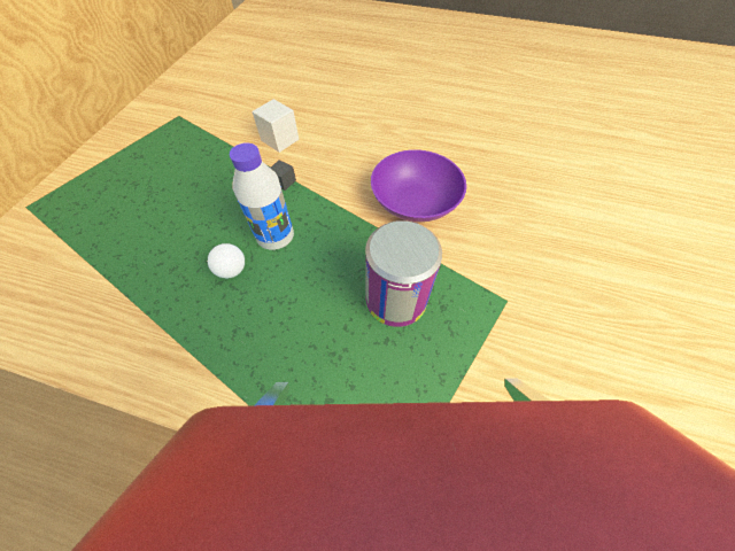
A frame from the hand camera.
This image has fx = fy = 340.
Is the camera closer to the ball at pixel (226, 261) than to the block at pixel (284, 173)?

yes

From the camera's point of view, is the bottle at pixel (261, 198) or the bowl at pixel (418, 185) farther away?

The bowl is further.

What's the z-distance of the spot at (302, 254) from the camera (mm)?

Estimated at 454 mm.

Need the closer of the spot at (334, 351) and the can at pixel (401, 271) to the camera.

That's the can at pixel (401, 271).

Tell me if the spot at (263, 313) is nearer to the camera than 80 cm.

yes

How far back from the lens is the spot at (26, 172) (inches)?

That's 23.8 in.

